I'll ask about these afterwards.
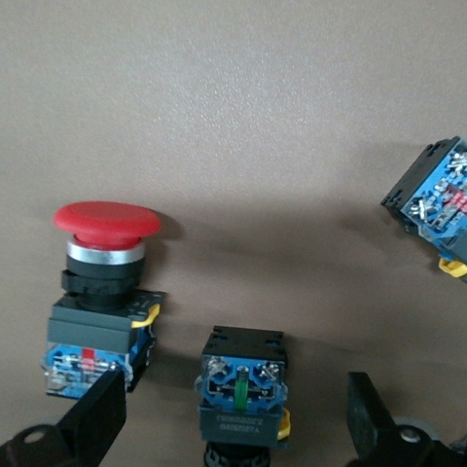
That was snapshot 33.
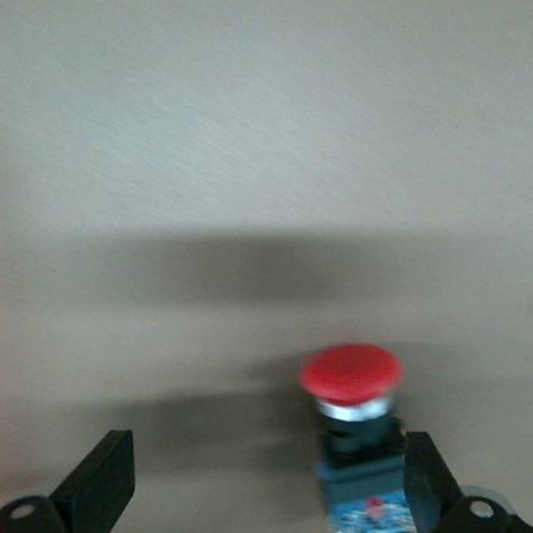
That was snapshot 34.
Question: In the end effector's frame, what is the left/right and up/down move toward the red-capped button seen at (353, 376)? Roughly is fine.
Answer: Right by 3 centimeters and up by 2 centimeters

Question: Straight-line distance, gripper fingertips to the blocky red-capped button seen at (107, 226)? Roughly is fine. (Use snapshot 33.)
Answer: ~8 centimeters

